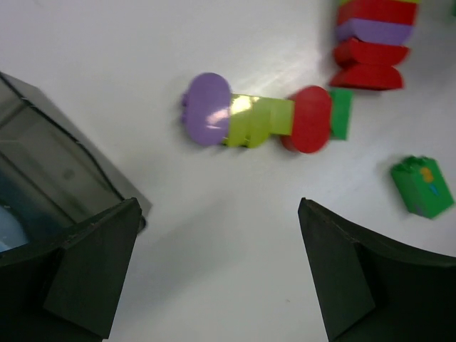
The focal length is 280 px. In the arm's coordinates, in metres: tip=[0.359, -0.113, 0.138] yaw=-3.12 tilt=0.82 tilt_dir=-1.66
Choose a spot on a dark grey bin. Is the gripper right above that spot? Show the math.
Dark grey bin: pixel (43, 157)
Where the gripper would land: (208, 182)
Offset right in the image ≈ -0.153 m
Offset up in the image ≈ 0.028 m
Image right, in the arm's axes = (cos(yaw), sin(yaw)) = (cos(-3.12), sin(-3.12)) = (-1.000, -0.022)
Image up, in the arm's axes = (-sin(yaw), cos(yaw)) = (0.022, -1.000)
Move = offset right · image right + offset up · image up = -0.153 · (-1.000, -0.022) + 0.028 · (0.022, -1.000) = (0.154, -0.025) m
Target = tip + move = (0.359, -0.113) + (0.154, -0.025) = (0.513, -0.138) m
Length of the move = √(0.154² + (-0.025)²) = 0.156 m
Lined up (within 0.02 m)? 0.156 ≥ 0.02, so no
